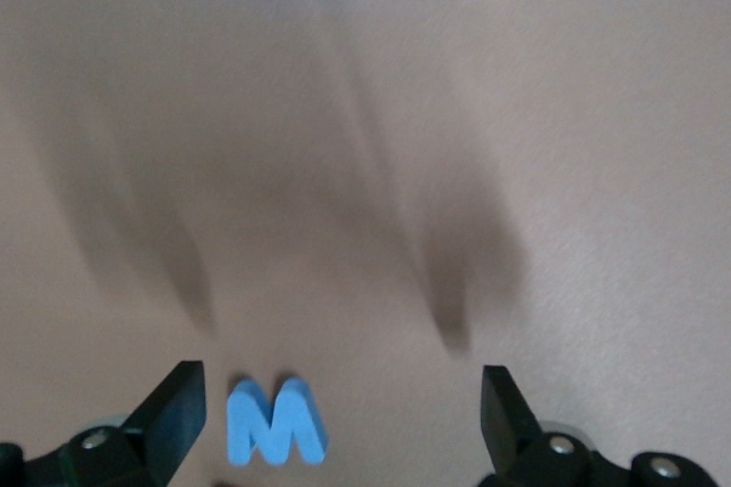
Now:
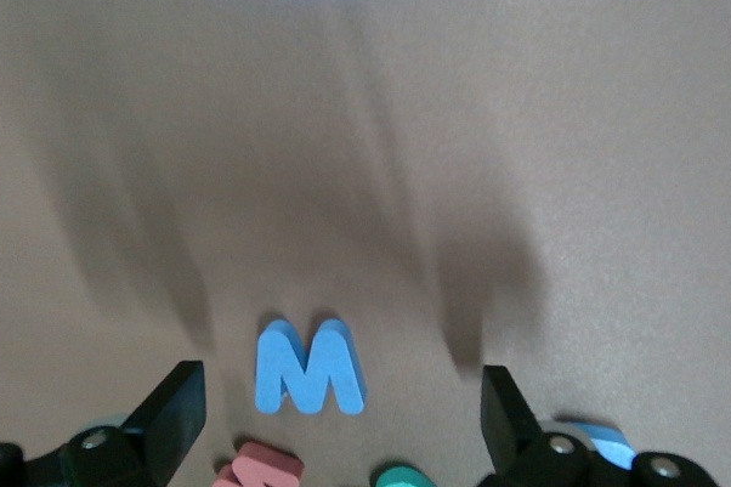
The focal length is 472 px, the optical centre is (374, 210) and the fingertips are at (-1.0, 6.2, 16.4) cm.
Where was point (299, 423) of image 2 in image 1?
[268, 471]
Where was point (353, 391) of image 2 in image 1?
[314, 443]
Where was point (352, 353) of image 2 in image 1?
[312, 408]
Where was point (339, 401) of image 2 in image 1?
[302, 452]
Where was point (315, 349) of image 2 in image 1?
[277, 408]
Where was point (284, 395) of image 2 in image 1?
[253, 448]
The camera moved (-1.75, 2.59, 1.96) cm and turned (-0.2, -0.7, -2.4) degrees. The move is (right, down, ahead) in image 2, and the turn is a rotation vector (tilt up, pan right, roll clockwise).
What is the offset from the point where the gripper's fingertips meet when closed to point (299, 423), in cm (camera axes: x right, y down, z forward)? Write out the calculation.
Match in image 1: (268, 471)
Lens distortion: small
Corrected for the turn = (268, 471) rotated by (0.2, 0.7, 2.4) degrees = (263, 464)
Disparity in y = 464 - 423 = 41 px
Pixels from centre = 464 - 210 = 254 px
Depth = (focal length × move down - pixels from centre × move ahead) / disparity = (472 × 2.59 - 254 × 1.96) / 41 = (1222.48 - 497.84) / 41 = 724.64 / 41 = 17.7 cm
Right of the camera = (x - centre x) × depth / focal length = (299 - 374) × 17.7 / 472 = -2.8 cm
Down from the camera = (y - centre y) × depth / focal length = (423 - 210) × 17.7 / 472 = 8.0 cm
From the fingertips = (right, down, depth) - fingertips = (-2.8, 8.0, 17.7) - (-1.0, 6.2, 16.4) = (-1.8, 1.8, 1.3) cm
Would closing now pinch that exact spot? no
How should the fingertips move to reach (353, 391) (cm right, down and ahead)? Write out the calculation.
Match in image 1: (314, 443)
Lens distortion: small
Corrected for the turn = (314, 443) rotated by (0.2, 0.7, 2.4) degrees = (310, 438)
Disparity in y = 438 - 391 = 47 px
Pixels from centre = 438 - 210 = 228 px
Depth = (focal length × move down - pixels from centre × move ahead) / disparity = (472 × 2.59 - 228 × 1.96) / 47 = (1222.48 - 446.88) / 47 = 775.6 / 47 = 16.5 cm
Right of the camera = (x - centre x) × depth / focal length = (353 - 374) × 16.5 / 472 = -0.7 cm
Down from the camera = (y - centre y) × depth / focal length = (391 - 210) × 16.5 / 472 = 6.3 cm
From the fingertips = (right, down, depth) - fingertips = (-0.7, 6.3, 16.5) - (-1.0, 6.2, 16.4) = (0.3, 0.1, 0.1) cm
Would closing now pinch that exact spot? yes
